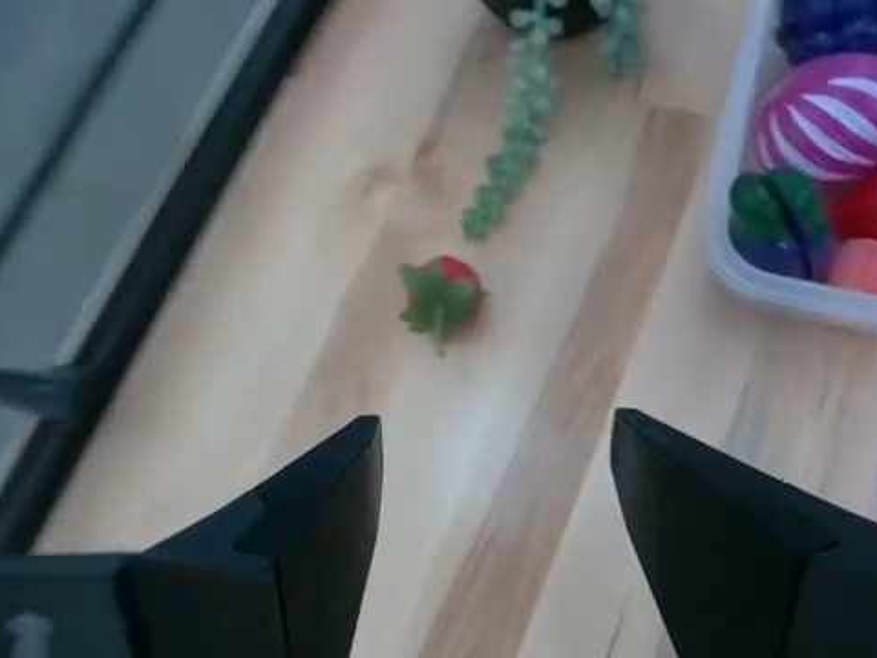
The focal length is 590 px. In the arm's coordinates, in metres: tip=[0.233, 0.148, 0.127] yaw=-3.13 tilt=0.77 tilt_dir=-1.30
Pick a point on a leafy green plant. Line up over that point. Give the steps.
Leafy green plant: pixel (512, 161)
Spot straight below the gripper: (549, 510)
Gap right in the picture ~ -0.005 m
Gap up in the picture ~ 0.154 m
Picture right, in the arm's axes = (cos(yaw), sin(yaw)) = (cos(-3.13), sin(-3.13)) = (-1.000, -0.012)
Picture up, in the arm's axes = (-sin(yaw), cos(yaw)) = (0.012, -1.000)
Move = gap right * picture right + gap up * picture up = -0.005 * (-1.000, -0.012) + 0.154 * (0.012, -1.000) = (0.007, -0.154) m
Goal = tip + move = (0.233, 0.148) + (0.007, -0.154) = (0.240, -0.006) m
Length of the move = sqrt(0.007**2 + (-0.154)**2) = 0.154 m
Lined up to begin with (within 0.02 m)? 0.154 >= 0.02, so no
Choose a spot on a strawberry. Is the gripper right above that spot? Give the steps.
Strawberry: pixel (443, 284)
Spot straight below the gripper: (549, 510)
Gap right in the picture ~ -0.033 m
Gap up in the picture ~ 0.084 m
Picture right, in the arm's axes = (cos(yaw), sin(yaw)) = (cos(-3.13), sin(-3.13)) = (-1.000, -0.012)
Picture up, in the arm's axes = (-sin(yaw), cos(yaw)) = (0.012, -1.000)
Move = gap right * picture right + gap up * picture up = -0.033 * (-1.000, -0.012) + 0.084 * (0.012, -1.000) = (0.034, -0.084) m
Goal = tip + move = (0.233, 0.148) + (0.034, -0.084) = (0.267, 0.064) m
Length of the move = sqrt(0.034**2 + (-0.084)**2) = 0.091 m
Lined up (within 0.02 m)? 0.091 >= 0.02, so no
